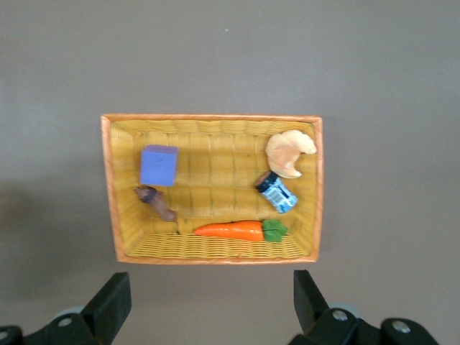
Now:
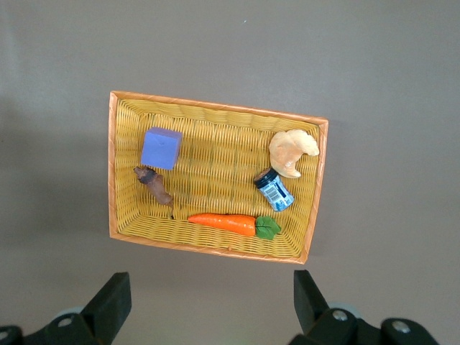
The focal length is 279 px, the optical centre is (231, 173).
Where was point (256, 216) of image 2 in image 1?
[261, 221]
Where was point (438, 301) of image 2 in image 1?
[449, 280]
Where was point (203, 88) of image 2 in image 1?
[193, 101]
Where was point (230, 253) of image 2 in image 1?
[241, 261]
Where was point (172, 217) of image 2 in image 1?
[178, 232]
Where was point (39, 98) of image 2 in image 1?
[29, 130]
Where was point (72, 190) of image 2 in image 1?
[73, 218]
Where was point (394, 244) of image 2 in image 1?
[399, 229]
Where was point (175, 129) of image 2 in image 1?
[171, 145]
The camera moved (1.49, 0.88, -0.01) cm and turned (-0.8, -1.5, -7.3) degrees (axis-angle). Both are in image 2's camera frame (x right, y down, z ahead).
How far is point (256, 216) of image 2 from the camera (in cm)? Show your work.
In image 1: (261, 221)
Lens distortion: small
Without the rotation = (261, 221) rotated by (0.8, 1.5, 7.3) degrees = (262, 221)
Disparity in x = 262 - 256 = 6 px, too small to triangulate
Depth ≈ 58.7 cm
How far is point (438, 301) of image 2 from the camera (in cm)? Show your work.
In image 1: (449, 280)
Lens distortion: small
Without the rotation = (449, 280) rotated by (0.8, 1.5, 7.3) degrees = (444, 305)
Disparity in x = 444 - 438 = 6 px, too small to triangulate
Depth ≈ 62.4 cm
